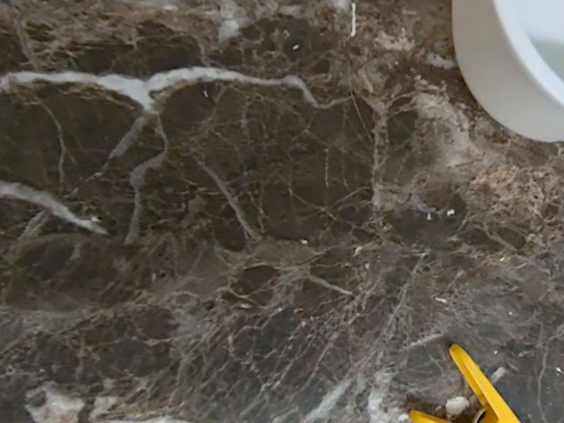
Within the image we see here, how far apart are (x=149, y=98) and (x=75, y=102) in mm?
23

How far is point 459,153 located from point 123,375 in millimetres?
142

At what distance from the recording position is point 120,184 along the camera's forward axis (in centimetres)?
21.4

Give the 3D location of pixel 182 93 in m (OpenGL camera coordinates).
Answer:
(-0.033, 0.039, -0.217)

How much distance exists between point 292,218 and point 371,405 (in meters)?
0.071

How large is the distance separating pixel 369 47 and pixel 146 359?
13.3cm

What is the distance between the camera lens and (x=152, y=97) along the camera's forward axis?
21.7cm

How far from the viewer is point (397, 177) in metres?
0.220

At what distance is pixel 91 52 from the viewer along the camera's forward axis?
0.217m

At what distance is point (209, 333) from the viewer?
211mm

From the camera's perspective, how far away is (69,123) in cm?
21.4

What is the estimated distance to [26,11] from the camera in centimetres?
21.7

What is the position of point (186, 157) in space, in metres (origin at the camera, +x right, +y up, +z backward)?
(-0.031, 0.018, -0.215)

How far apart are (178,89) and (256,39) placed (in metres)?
0.033

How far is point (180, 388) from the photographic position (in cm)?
20.9

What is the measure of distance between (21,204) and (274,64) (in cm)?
9.5

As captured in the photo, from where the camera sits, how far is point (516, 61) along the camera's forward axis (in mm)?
162

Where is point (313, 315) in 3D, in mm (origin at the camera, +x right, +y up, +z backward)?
(13, -35, -213)
